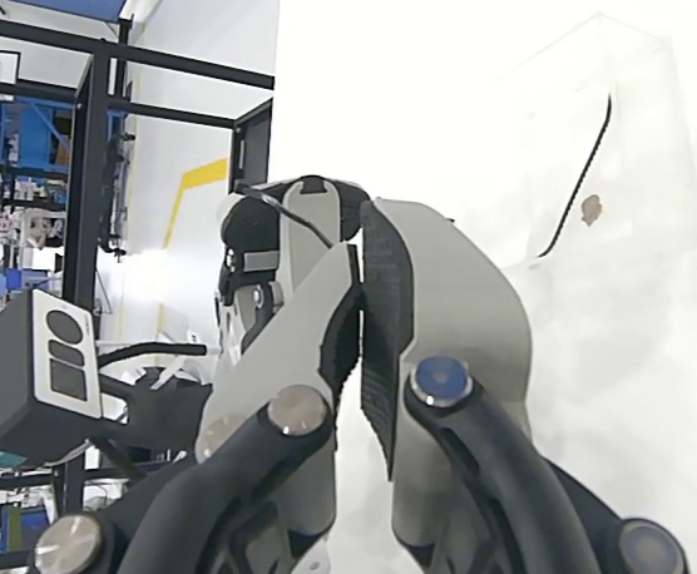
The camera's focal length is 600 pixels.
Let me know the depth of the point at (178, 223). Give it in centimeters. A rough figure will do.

Around 336 cm.

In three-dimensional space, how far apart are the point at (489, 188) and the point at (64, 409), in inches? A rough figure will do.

Around 9 in.

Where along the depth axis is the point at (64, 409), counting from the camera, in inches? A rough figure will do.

Around 9 in.

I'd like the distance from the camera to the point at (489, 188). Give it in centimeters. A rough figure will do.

Around 35 cm.

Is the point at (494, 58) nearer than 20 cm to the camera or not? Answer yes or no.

No.

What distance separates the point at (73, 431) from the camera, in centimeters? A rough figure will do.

Around 25 cm.

